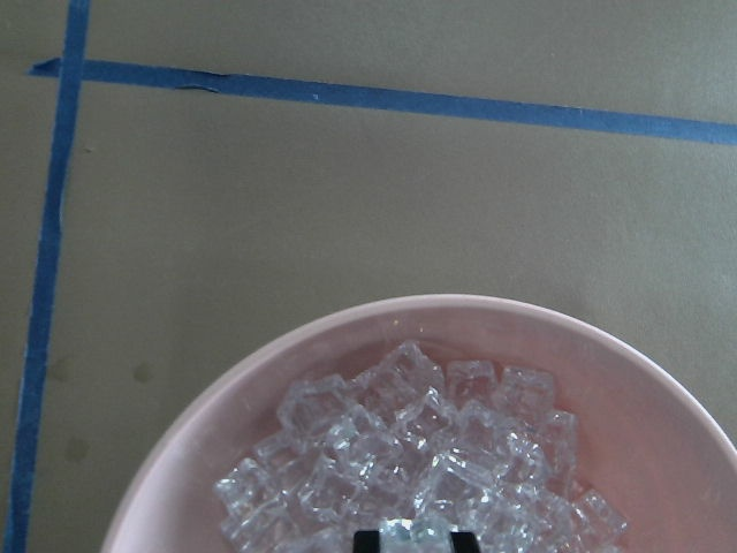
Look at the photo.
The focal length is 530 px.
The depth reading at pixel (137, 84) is 9.9 inches.
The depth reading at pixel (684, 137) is 10.4 inches.
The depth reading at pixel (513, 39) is 10.3 inches.
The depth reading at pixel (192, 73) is 9.9 inches.
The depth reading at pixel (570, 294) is 10.1 inches.
